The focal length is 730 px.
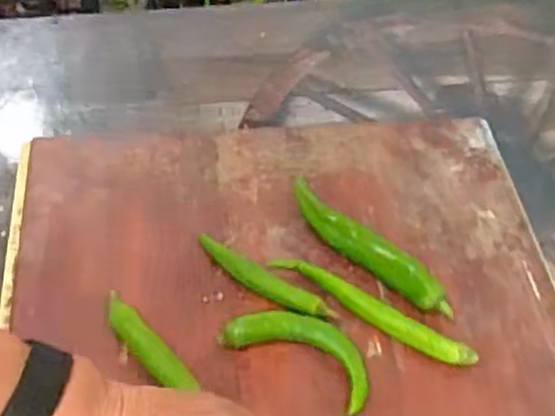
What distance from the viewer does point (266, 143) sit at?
2.076 ft

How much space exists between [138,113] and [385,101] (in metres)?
0.230

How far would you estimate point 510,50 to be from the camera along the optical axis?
75.5 centimetres

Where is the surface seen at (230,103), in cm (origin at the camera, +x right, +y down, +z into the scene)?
(-4.3, -9.6, 67.3)

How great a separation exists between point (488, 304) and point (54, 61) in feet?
1.477

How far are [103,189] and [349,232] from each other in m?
0.200

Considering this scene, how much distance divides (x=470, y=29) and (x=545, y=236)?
26.4 cm

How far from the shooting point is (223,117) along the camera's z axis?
66.8cm

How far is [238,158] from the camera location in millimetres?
614

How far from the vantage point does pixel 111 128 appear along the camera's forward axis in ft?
2.133

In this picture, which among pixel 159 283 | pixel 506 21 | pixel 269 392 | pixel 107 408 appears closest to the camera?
pixel 107 408

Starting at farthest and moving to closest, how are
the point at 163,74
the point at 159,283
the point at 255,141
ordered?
the point at 163,74 > the point at 255,141 > the point at 159,283

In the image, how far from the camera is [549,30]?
2.560 feet

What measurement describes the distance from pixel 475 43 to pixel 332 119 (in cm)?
19.8

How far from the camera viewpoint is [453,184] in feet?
2.038

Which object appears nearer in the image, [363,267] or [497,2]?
[363,267]

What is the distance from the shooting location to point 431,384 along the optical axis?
502 millimetres

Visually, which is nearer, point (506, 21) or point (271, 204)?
point (271, 204)

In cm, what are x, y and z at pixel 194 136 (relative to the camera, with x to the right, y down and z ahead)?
(-7.2, -6.2, 63.4)

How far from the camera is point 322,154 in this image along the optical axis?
0.632 m

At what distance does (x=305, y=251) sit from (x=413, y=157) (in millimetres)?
142

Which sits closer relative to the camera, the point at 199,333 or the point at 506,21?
the point at 199,333

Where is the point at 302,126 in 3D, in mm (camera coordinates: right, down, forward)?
(22, -73, 653)
